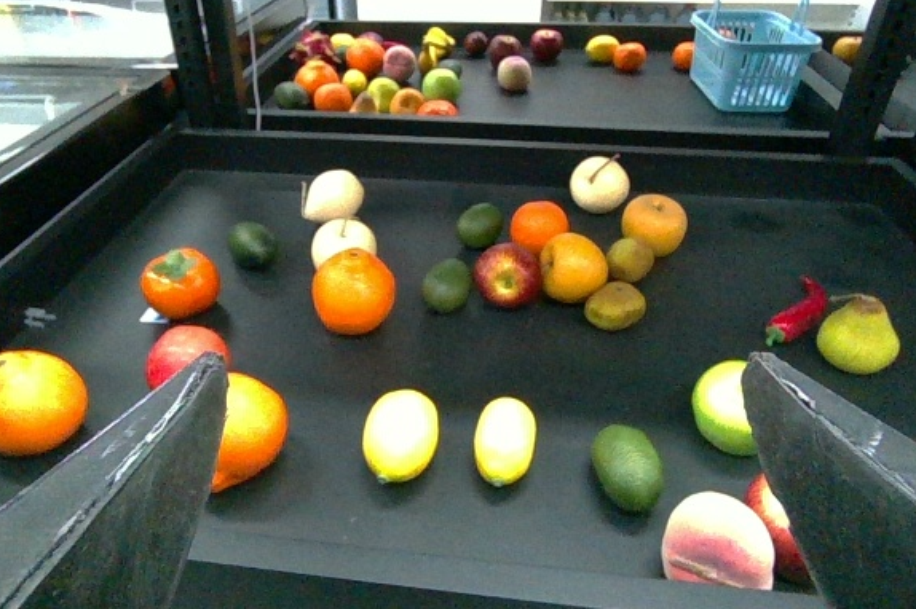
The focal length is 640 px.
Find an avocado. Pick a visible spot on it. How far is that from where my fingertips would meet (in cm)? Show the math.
Where the fingertips would meet: at (478, 376), depth ≈ 10.0 cm
Avocado: at (627, 467), depth ≈ 52.2 cm
Ahead = object depth - fingertip depth = 52.2 - 10.0 = 42.2 cm
Right of the fingertips ≈ 15.7 cm
Down from the fingertips ≈ 17.1 cm
Distance = √(ahead² + right² + down²) = √(42.2² + 15.7² + 17.1²) = 48.2 cm
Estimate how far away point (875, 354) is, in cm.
64.4
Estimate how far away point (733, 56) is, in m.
1.306
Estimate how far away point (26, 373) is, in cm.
56.0
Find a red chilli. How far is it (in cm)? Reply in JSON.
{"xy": [795, 310], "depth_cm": 72.7}
